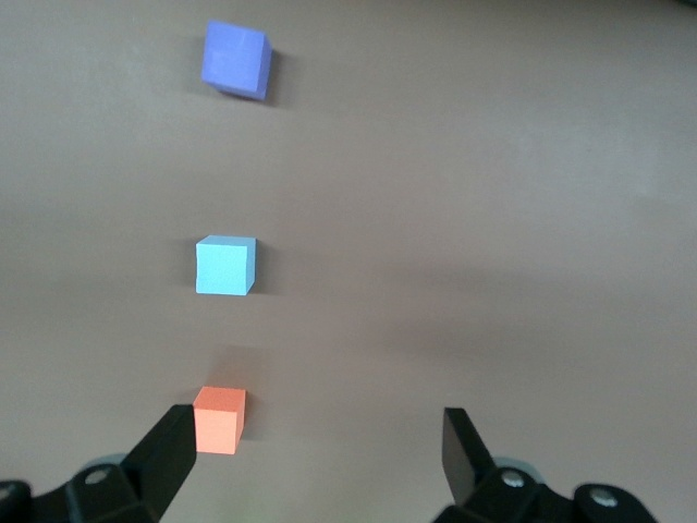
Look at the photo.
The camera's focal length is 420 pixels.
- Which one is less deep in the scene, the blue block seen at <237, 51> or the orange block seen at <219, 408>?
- the blue block
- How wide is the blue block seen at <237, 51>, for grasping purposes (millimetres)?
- 71 millimetres
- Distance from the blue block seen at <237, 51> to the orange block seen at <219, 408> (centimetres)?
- 42.8 centimetres
